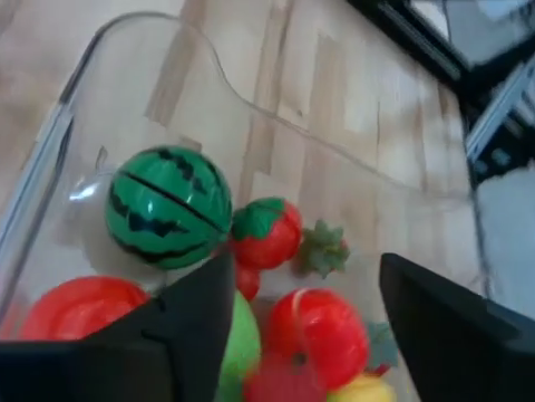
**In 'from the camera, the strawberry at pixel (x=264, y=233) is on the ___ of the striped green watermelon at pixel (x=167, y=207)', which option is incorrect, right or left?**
Left.

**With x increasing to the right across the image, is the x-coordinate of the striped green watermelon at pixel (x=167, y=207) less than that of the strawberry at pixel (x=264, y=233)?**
Yes.

